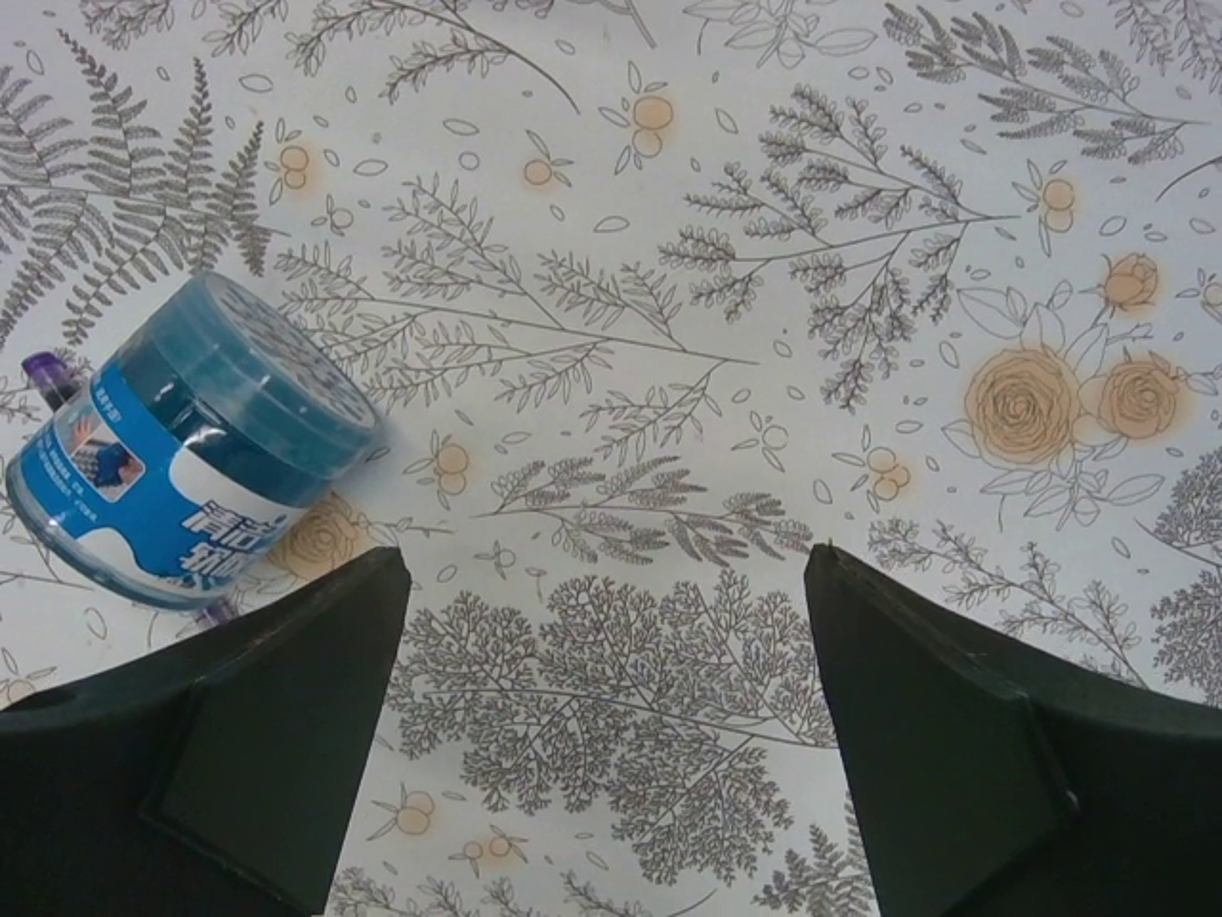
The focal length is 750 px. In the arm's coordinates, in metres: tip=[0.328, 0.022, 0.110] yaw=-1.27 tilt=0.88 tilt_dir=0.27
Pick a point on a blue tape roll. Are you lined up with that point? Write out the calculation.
Blue tape roll: at (191, 440)
Going straight down, the gripper lands at: (597, 525)
Gap right in the image ≈ -0.099 m
Gap up in the image ≈ 0.025 m
Image right, in the arm's axes = (cos(yaw), sin(yaw)) = (cos(-1.27), sin(-1.27)) = (0.296, -0.955)
Image up, in the arm's axes = (-sin(yaw), cos(yaw)) = (0.955, 0.296)
Move = gap right × image right + gap up × image up = -0.099 × (0.296, -0.955) + 0.025 × (0.955, 0.296) = (-0.005, 0.102) m
Target = tip + move = (0.328, 0.022) + (-0.005, 0.102) = (0.323, 0.124) m
Distance to move = √((-0.005)² + 0.102²) = 0.102 m
Lined up (within 0.02 m)? 0.102 ≥ 0.02, so no
